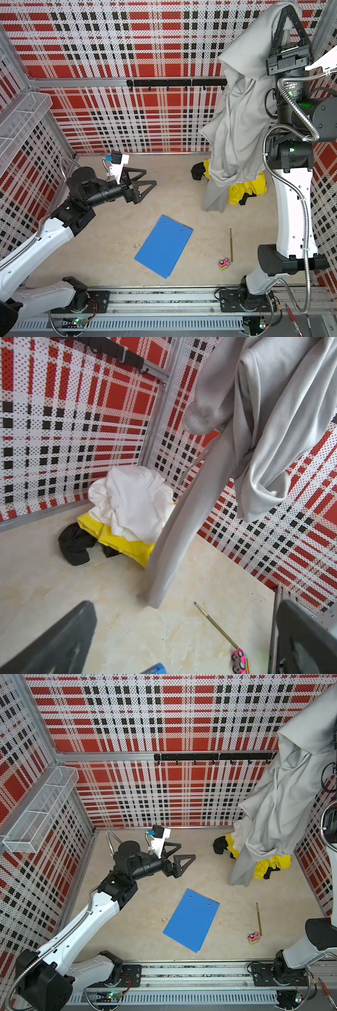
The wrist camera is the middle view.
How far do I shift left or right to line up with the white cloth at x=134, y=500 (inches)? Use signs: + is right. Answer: -5.1
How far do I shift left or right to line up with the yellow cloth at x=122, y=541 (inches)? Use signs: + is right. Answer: -6.3
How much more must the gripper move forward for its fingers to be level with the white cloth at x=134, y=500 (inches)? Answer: 15.7
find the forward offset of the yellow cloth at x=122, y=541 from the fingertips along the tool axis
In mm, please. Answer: 345
